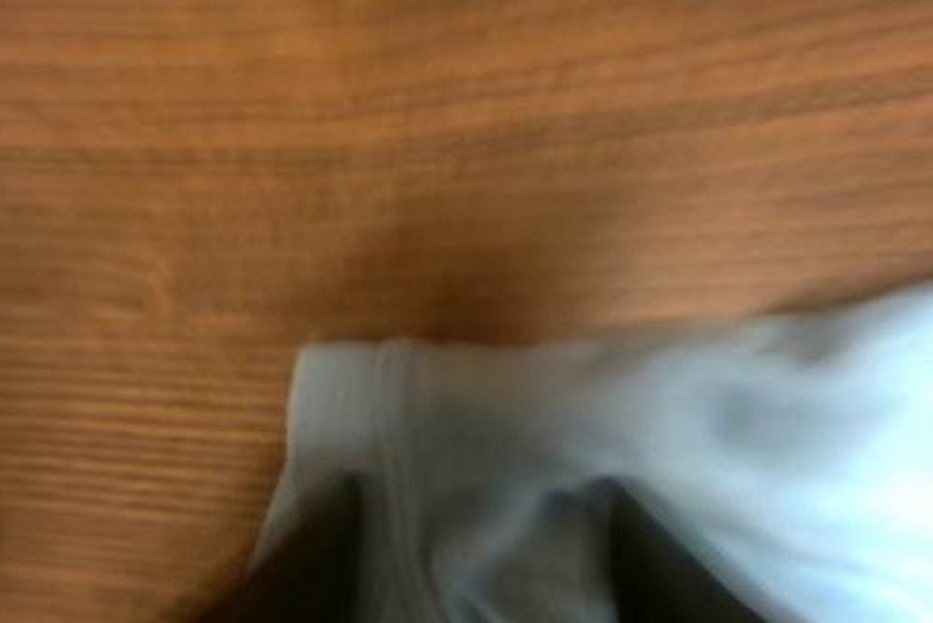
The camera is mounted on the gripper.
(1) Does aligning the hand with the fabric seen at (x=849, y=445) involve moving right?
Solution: yes
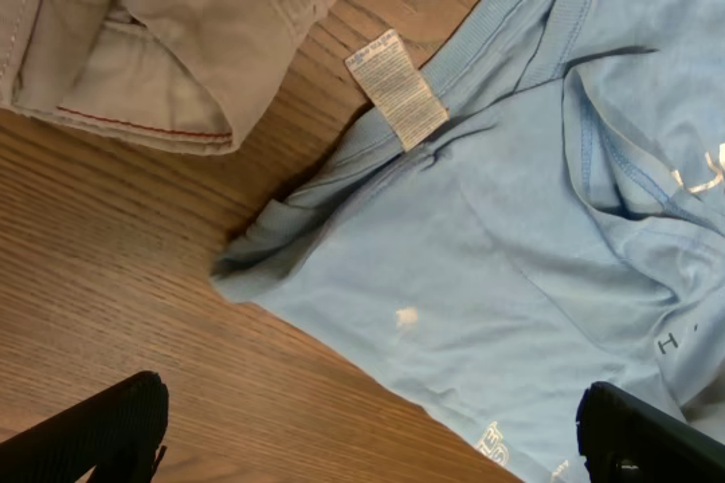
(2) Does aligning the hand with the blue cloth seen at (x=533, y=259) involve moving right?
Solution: yes
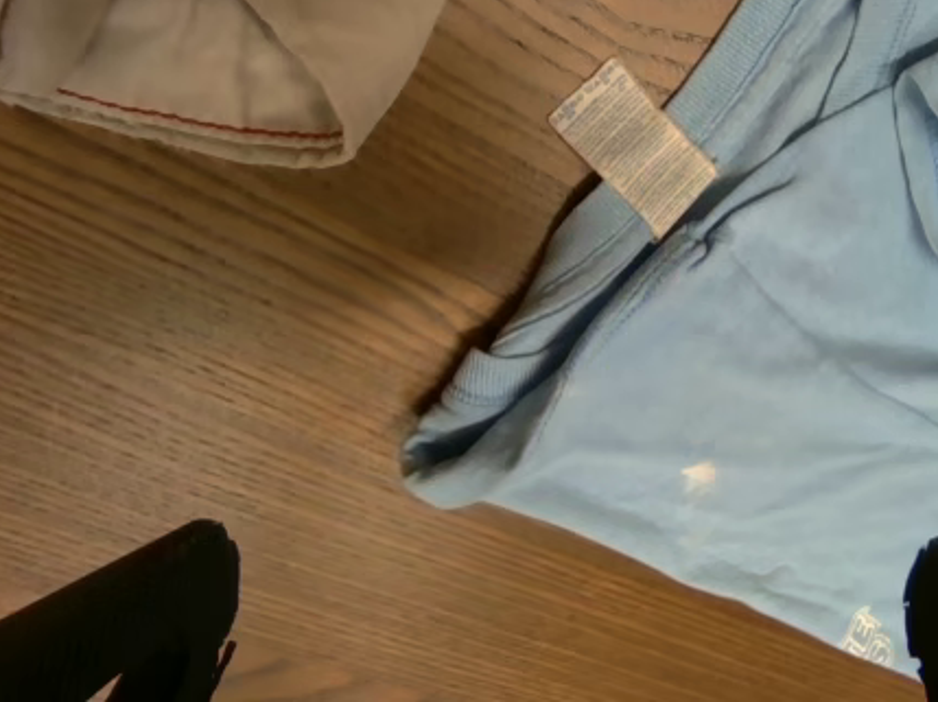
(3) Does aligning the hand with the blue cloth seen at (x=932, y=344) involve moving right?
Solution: yes
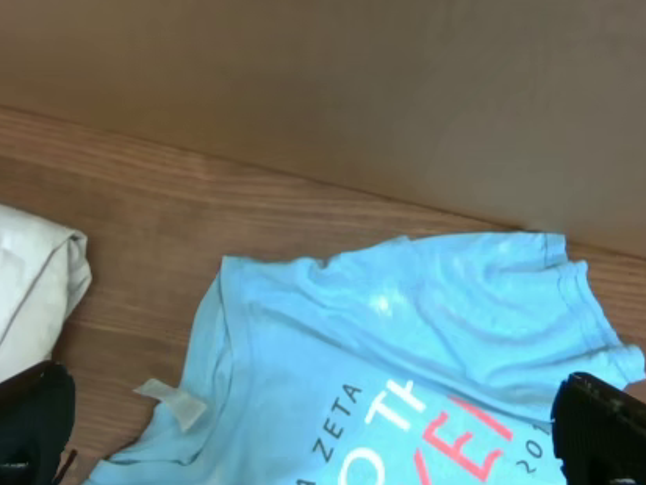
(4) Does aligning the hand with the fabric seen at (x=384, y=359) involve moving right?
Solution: yes
